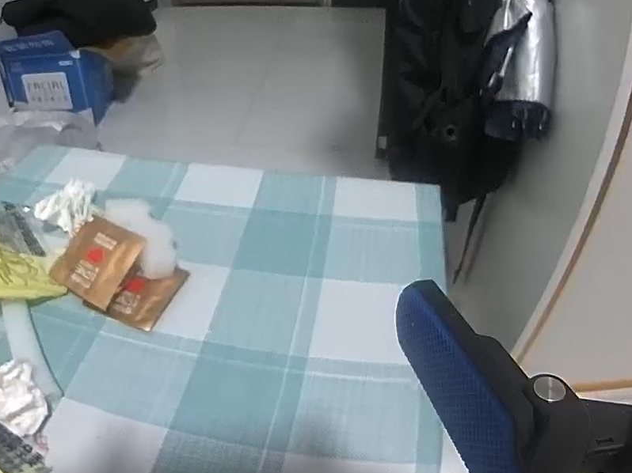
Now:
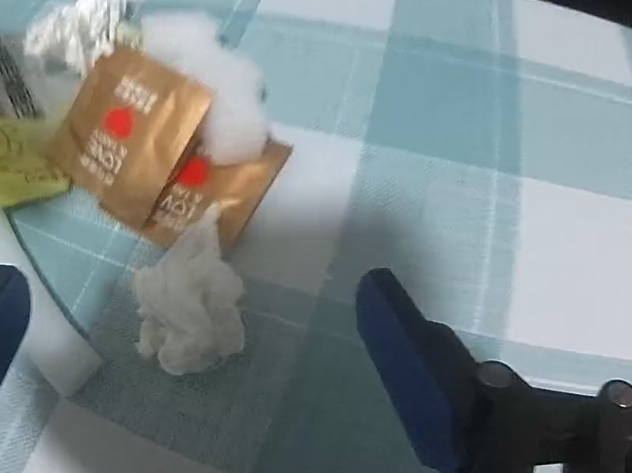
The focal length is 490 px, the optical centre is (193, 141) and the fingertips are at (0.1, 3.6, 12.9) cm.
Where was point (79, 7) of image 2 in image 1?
[67, 192]
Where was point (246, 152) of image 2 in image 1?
[164, 272]
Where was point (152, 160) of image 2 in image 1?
[112, 275]
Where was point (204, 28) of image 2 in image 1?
[142, 208]
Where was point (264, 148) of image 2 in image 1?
[173, 271]
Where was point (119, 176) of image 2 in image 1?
[93, 283]
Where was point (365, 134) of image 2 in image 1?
[232, 264]
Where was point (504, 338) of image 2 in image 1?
[308, 356]
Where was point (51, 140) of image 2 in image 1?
[52, 267]
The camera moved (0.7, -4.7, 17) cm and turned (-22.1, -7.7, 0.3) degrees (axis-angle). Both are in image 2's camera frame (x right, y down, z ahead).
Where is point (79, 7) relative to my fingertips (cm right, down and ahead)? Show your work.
In image 1: (67, 192)
Lens distortion: small
With the camera's turn undone = (67, 192) rotated by (22.1, 7.7, -0.3) degrees = (133, 0)
Parallax in x = 133 − 79 = 54 px
Pixels from centre = 133 − 193 = -60 px
Depth = (focal length × move right − pixels from centre × move ahead) / parallax = (490 × 0.7 − (-60) × 17) / 54 = (343 − (-1020)) / 54 = 1363 / 54 = 25.2 cm
Right of the camera ≈ -6.1 cm
Down from the camera ≈ -7.2 cm
From the fingertips = (right, down, depth) − fingertips = (-6.1, -7.2, 25.2) − (0.1, 3.6, 12.9) = (-6.2, -10.8, 12.3) cm
Would the fingertips close on that exact spot? no
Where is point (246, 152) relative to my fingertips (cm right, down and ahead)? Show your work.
In image 1: (164, 272)
Lens distortion: too large to triangulate
Depth ≈ 19.2 cm
Right of the camera = (x − centre x) × depth / focal length = (246 − 193) × 19.2 / 490 = 2.1 cm
Down from the camera = (y − centre y) × depth / focal length = (152 − 141) × 19.2 / 490 = 0.4 cm
From the fingertips = (right, down, depth) − fingertips = (2.1, 0.4, 19.2) − (0.1, 3.6, 12.9) = (2.0, -3.2, 6.3) cm
Would the fingertips close on that exact spot? no
